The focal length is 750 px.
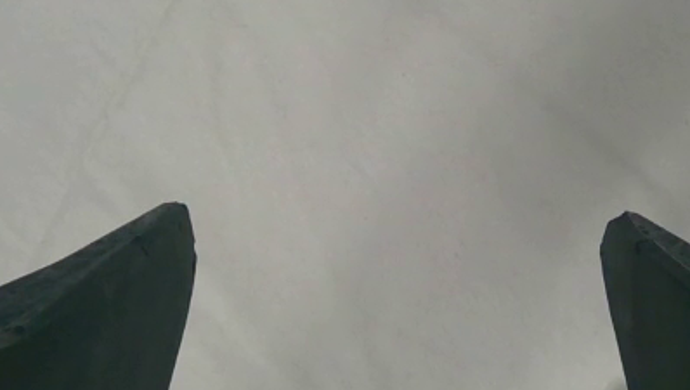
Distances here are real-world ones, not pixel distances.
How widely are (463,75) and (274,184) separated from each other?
3.75 inches

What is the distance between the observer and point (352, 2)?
0.289 metres

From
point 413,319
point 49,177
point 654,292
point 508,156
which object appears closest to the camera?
point 654,292

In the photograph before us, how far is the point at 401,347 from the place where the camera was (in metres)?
0.306

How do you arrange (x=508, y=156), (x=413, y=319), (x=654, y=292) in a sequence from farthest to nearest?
(x=413, y=319)
(x=508, y=156)
(x=654, y=292)

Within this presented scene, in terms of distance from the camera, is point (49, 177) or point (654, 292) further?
point (49, 177)

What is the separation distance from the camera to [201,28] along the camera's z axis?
12.71 inches

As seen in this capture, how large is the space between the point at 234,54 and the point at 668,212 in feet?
0.601

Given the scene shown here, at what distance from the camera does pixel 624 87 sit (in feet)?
0.814

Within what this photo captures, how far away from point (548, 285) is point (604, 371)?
0.120 feet

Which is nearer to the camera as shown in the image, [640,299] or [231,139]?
[640,299]

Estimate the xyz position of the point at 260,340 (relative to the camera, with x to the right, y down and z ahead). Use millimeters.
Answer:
(-36, 63, 337)

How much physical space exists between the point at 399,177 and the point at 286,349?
95 mm

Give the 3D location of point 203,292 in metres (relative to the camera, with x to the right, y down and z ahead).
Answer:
(-0.062, 0.043, 0.348)

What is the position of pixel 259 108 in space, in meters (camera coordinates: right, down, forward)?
(-0.035, -0.037, 0.317)

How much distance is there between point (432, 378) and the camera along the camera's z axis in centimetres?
30.2

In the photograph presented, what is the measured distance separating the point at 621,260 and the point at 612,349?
147 millimetres

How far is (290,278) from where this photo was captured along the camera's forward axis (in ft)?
1.065

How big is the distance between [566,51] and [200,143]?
16.3 cm

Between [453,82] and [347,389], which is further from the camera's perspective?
[347,389]

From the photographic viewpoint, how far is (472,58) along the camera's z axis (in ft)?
0.889

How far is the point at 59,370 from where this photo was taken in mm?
98

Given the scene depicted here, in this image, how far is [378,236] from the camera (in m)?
0.302
